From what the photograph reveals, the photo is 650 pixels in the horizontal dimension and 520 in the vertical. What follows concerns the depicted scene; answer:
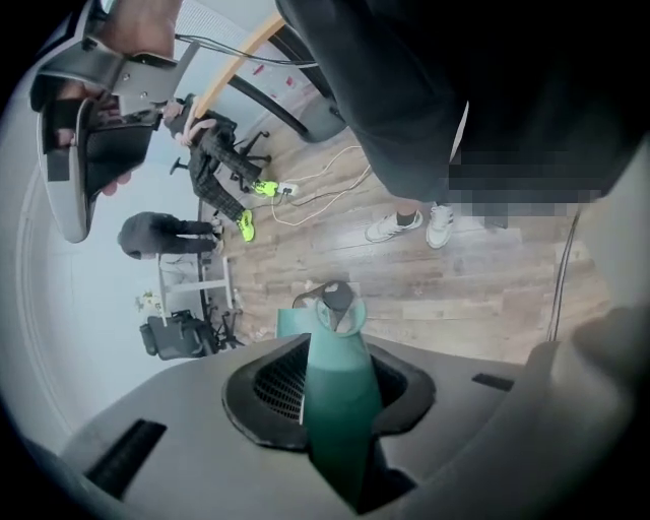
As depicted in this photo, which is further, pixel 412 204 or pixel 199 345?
pixel 199 345

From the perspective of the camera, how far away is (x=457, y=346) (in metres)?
0.557

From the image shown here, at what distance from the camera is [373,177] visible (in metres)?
0.772

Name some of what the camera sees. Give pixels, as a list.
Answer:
- handle [340, 406]

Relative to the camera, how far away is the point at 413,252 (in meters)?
0.683

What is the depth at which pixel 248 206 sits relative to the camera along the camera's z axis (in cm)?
138.9

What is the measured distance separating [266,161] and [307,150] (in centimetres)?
49.3

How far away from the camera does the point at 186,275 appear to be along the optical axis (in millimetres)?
1943

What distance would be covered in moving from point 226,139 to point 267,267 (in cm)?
106.1

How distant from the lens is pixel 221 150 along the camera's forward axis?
0.827m

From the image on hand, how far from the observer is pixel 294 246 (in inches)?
41.86

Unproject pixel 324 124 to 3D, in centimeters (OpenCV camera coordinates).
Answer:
(-0.9, -99.8, 91.3)

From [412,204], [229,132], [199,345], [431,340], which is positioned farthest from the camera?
[199,345]

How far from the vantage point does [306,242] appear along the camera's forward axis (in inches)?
39.67

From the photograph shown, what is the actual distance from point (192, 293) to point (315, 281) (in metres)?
2.417

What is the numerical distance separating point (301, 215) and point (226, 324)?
5.042ft

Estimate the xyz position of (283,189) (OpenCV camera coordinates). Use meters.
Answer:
(-0.310, -0.523, 1.058)

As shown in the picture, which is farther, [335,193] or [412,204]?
[335,193]
